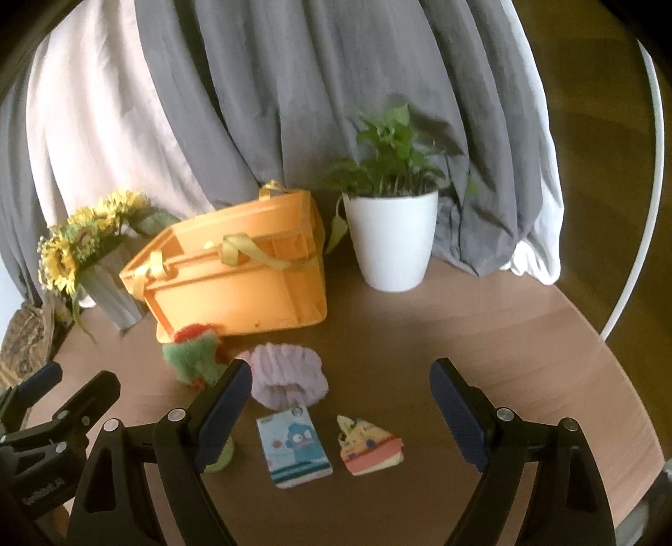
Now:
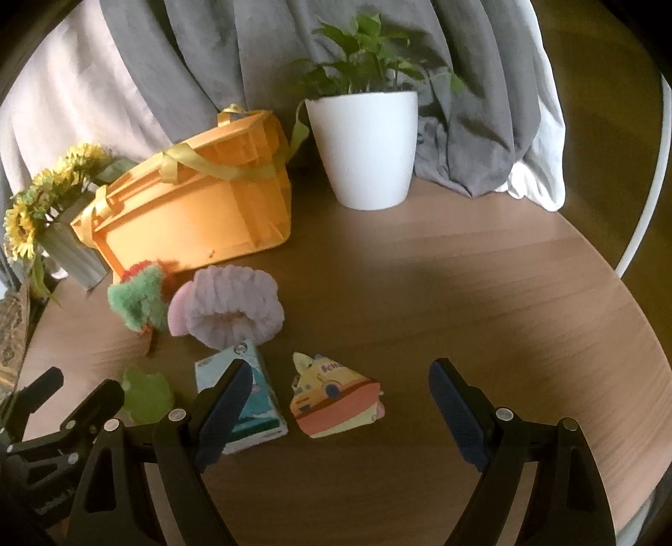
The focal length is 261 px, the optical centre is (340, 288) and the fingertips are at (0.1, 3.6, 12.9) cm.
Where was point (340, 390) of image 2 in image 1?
[376, 443]
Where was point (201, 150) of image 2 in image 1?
[259, 243]
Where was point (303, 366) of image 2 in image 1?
[346, 425]
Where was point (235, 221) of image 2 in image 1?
[282, 301]
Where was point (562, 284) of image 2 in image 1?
[553, 353]
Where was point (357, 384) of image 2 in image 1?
[387, 439]
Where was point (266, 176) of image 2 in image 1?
[310, 265]
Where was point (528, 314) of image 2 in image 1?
[522, 382]
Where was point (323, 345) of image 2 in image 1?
[357, 408]
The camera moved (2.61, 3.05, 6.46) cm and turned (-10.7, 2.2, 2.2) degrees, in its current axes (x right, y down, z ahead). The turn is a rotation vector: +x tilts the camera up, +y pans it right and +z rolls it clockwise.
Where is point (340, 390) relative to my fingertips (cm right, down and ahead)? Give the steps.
Match in image 1: (376, 443)
Lens distortion: too large to triangulate
Depth by eye ≈ 13.9 cm
Right of the camera ≈ 0.0 cm
Down from the camera ≈ 5.8 cm
Offset = (right, down, depth) − fingertips = (0.0, 5.8, 13.9) − (0.1, 3.6, 12.9) = (-0.1, 2.2, 1.0) cm
Between the fingers? no
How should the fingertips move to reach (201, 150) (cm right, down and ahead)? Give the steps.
Match in image 1: (259, 243)
Lens distortion: too large to triangulate
Depth by eye ≈ 18.5 cm
Right of the camera ≈ -12.5 cm
Down from the camera ≈ -12.4 cm
Offset = (right, down, depth) − fingertips = (-12.5, -12.4, 18.5) − (0.1, 3.6, 12.9) = (-12.6, -16.0, 5.6) cm
Between the fingers? no
